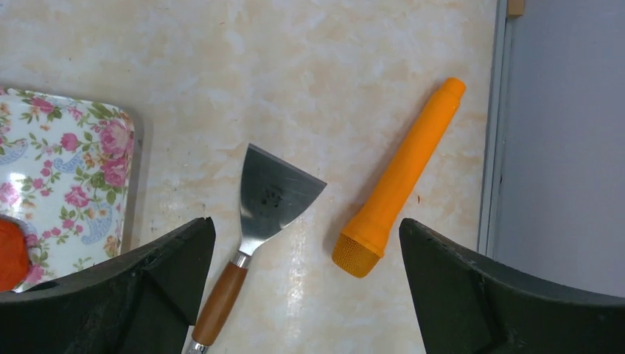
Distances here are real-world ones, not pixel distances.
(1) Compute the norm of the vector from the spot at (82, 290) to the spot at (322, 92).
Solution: About 29.9 cm
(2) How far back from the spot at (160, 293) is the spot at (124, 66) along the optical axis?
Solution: About 20.0 cm
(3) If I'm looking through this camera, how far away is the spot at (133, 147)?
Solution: About 29.7 cm
